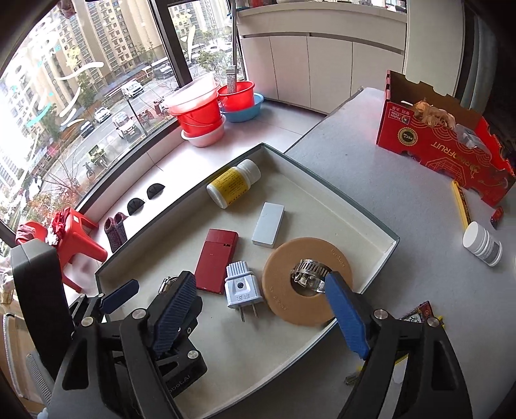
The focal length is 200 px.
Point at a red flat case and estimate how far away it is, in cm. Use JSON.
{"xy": [217, 260], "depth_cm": 19.5}
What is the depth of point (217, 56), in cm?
116.0
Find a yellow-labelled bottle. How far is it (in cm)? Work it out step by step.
Pixel: (233, 182)
Edge pixels: (225, 171), (244, 194)
Size in pixels = √((244 - 225)² + (194 - 171)²) = 30 px
Real size ≈ 3.5 cm
Distance from the camera = focal length × real size / size in pixels = 200 × 3.5 / 30 = 23.3 cm
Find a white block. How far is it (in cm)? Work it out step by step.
Pixel: (268, 224)
Edge pixels: (257, 221), (279, 228)
Size in pixels = √((279 - 257)² + (228 - 221)²) = 23 px
Real size ≈ 2.4 cm
Distance from the camera = focal length × real size / size in pixels = 200 × 2.4 / 23 = 20.9 cm
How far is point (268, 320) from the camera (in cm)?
16.9
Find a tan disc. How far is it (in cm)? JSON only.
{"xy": [302, 301], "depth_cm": 15.9}
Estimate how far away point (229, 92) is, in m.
1.222
